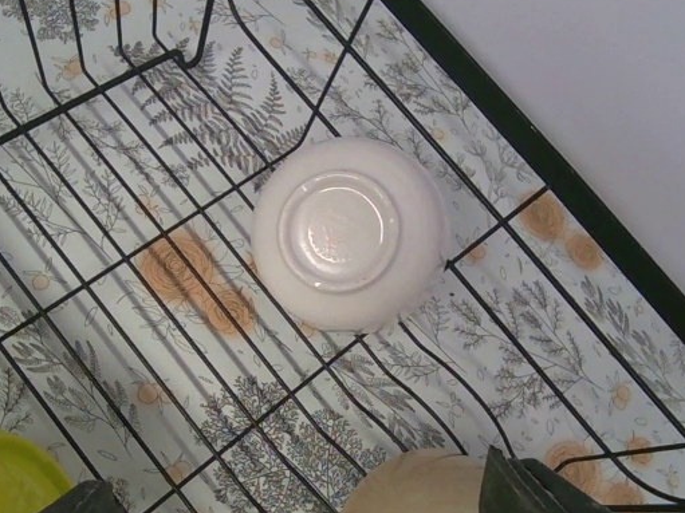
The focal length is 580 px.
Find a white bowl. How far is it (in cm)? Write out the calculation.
Pixel: (349, 221)
Opposite edges: (254, 230), (445, 238)
Apparent size = √((445 - 254)² + (238 - 230)²) = 191 px
True size ≈ 9.7 cm
Distance from the camera = focal length × true size / apparent size = 580 × 9.7 / 191 = 29.5 cm
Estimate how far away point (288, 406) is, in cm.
33.8
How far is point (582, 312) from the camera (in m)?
0.401
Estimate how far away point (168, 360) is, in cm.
33.1
